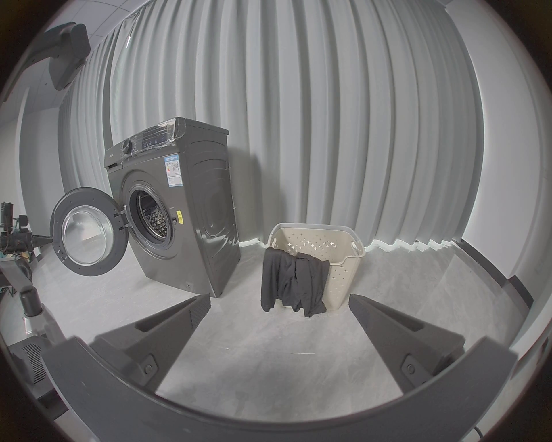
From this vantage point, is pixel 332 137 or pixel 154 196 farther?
pixel 332 137

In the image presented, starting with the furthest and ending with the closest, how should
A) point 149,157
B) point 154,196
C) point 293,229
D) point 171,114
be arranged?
point 171,114 → point 293,229 → point 154,196 → point 149,157

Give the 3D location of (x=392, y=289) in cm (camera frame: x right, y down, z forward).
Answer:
(68.8, 41.2, 69.8)

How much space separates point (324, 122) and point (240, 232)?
96.9 centimetres

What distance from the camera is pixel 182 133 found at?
0.404 metres

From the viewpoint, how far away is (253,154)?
96.2 cm

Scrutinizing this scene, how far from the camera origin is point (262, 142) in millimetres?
865

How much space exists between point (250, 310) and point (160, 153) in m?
0.777

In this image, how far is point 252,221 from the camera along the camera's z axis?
117.9 centimetres

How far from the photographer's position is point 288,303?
55.2cm

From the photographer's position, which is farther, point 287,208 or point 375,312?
point 287,208

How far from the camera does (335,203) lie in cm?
104.2

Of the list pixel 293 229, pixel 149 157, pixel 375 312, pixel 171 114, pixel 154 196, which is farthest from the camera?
pixel 171 114

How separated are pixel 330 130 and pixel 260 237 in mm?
929

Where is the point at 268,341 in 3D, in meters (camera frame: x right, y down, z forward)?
(-0.035, 0.507, 0.518)

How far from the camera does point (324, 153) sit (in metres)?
0.859

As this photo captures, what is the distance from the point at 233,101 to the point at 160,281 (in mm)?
1247

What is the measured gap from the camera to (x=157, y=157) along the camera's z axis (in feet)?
1.403

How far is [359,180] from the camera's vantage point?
0.918 meters

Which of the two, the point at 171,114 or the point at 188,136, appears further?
the point at 171,114

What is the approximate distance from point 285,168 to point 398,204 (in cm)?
89.7

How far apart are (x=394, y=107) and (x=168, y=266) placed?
171.2 centimetres

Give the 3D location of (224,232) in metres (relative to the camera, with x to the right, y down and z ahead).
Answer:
(-0.281, 0.069, 0.786)
